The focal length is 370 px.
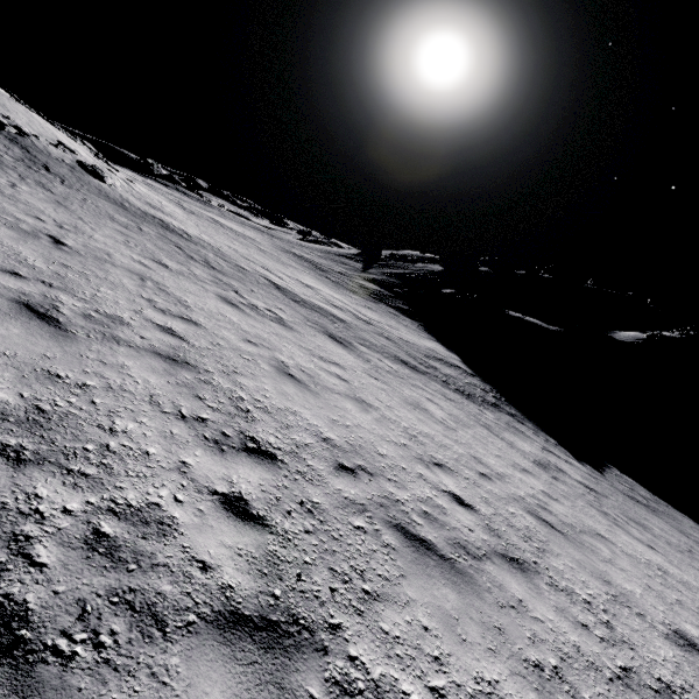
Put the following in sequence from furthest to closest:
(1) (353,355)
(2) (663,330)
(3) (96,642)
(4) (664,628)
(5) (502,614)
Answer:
(2) (663,330) > (1) (353,355) > (4) (664,628) > (5) (502,614) > (3) (96,642)

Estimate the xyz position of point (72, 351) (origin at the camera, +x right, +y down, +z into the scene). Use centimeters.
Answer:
(-348, 2, 460)

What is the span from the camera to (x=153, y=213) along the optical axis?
59.3ft

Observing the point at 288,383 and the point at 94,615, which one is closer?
the point at 94,615

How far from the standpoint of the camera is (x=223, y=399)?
5442mm

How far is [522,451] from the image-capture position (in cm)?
1207

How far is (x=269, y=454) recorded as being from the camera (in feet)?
15.6

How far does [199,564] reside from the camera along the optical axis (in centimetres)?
294

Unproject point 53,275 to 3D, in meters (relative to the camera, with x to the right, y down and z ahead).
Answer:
(-5.12, -1.28, 6.29)

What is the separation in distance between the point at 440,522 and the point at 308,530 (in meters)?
2.41

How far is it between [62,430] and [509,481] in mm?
8507

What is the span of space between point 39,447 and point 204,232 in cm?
2155

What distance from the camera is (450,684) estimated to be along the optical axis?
3141mm

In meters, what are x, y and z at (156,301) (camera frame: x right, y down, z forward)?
(-4.05, -1.02, 7.71)

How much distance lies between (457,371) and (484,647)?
17676mm

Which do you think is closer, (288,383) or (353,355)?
(288,383)

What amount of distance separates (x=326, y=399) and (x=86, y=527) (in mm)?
5060

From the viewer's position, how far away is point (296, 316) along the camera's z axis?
540 inches

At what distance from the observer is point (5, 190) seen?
9.21 meters

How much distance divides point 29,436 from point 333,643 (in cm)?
308

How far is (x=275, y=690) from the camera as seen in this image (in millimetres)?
2430

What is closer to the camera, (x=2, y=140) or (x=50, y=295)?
(x=50, y=295)

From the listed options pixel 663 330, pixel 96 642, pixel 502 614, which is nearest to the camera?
pixel 96 642
